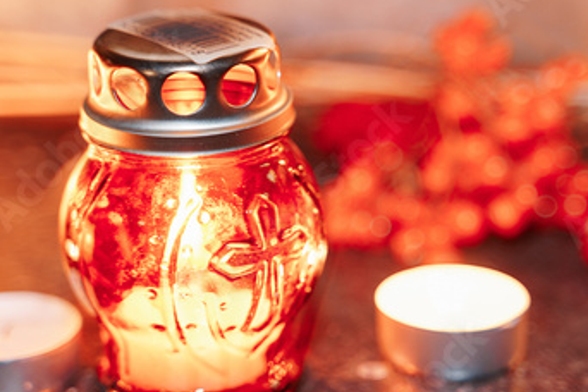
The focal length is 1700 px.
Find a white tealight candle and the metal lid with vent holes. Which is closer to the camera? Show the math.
White tealight candle: pixel (451, 320), depth ≈ 46.4 cm
Metal lid with vent holes: pixel (184, 85), depth ≈ 41.4 cm
Compare the depths: 41.4 < 46.4
Closer to the camera: metal lid with vent holes
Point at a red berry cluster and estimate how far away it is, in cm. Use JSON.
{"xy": [492, 162], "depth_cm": 50.9}
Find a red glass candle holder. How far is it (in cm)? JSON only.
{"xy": [191, 220], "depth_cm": 41.2}
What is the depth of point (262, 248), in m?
0.416
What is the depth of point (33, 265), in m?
0.507
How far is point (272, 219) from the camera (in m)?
0.419
